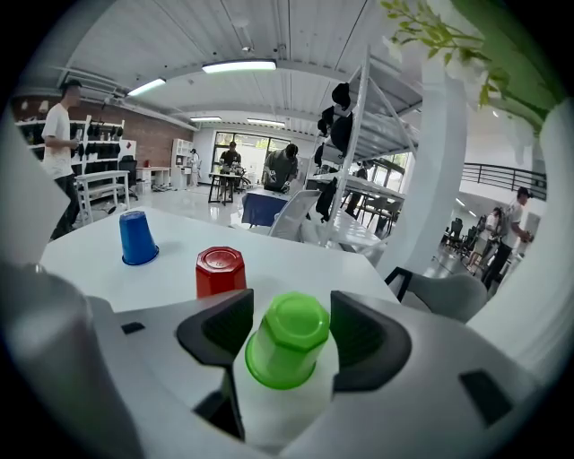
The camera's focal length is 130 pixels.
Range to the upturned red plastic cup at (220, 271)? approximately 107 millimeters
How far does pixel (199, 182) lie from the point of view of this shot? approximately 4859 millimeters
Range to the upturned green plastic cup at (289, 349)? approximately 66 millimeters
Find the real distance, not the image one, between the upturned green plastic cup at (289, 349) and pixel (231, 209). approximately 3337 millimeters
the depth at pixel (256, 190)? approximately 1883 millimeters
Depth to pixel (169, 269), please. approximately 168 millimeters
From where the camera is, is pixel (231, 209) the more distant one compared to pixel (299, 345)? yes
Measured from the camera, is pixel (210, 151) farther than pixel (317, 246)? yes
